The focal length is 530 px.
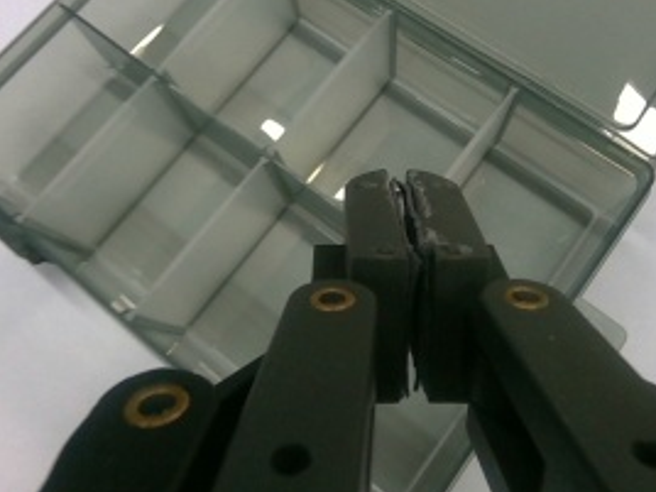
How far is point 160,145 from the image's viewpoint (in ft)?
0.65

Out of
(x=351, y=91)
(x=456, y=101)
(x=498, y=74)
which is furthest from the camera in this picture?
(x=456, y=101)

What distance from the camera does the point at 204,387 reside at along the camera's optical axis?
0.211ft

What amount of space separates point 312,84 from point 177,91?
0.06m

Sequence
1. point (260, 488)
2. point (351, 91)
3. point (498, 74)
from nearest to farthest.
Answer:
point (260, 488)
point (498, 74)
point (351, 91)

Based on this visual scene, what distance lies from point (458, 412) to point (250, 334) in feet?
0.25

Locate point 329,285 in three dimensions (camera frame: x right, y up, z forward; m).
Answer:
(0.000, -0.006, 0.079)

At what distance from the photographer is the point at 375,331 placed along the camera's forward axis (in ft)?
0.23

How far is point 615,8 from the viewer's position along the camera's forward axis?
8.03 inches

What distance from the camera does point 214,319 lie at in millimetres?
195

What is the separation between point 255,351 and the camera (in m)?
0.19

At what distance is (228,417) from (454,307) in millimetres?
37

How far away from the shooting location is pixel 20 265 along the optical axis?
0.685 feet

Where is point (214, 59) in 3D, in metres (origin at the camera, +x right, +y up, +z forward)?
(-0.041, 0.067, 0.192)

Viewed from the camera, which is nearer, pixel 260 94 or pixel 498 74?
pixel 498 74

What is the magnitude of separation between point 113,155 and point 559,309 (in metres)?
0.15

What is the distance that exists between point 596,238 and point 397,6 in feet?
0.35

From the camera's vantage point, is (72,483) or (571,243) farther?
(571,243)

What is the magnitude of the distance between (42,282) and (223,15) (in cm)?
11.9

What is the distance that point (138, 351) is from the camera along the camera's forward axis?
0.641 feet

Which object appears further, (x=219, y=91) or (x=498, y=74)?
(x=219, y=91)

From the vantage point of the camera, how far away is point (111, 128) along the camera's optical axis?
0.566 feet

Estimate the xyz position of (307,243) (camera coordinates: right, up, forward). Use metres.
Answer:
(-0.007, 0.001, 0.197)
